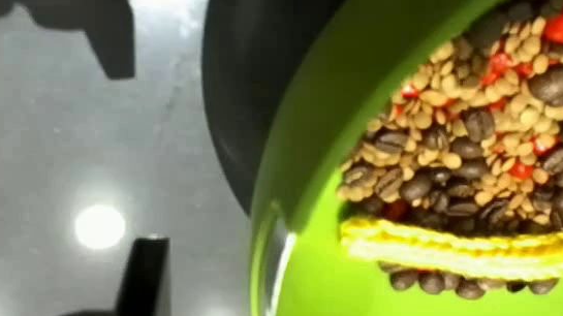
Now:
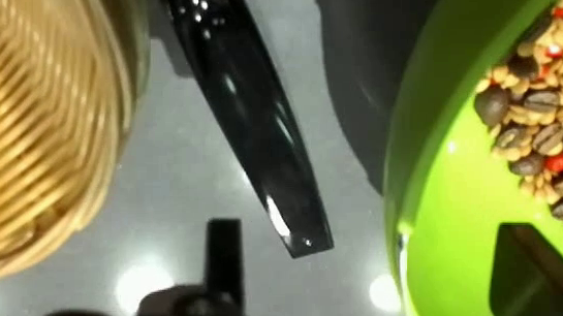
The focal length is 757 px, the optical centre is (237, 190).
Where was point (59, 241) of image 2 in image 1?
out of view
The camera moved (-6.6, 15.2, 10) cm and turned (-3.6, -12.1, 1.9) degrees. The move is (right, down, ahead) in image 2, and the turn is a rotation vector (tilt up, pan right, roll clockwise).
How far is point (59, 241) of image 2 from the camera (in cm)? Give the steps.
Same point in image 1: out of view, so can't triangulate
Depth by eye ≈ 19.5 cm
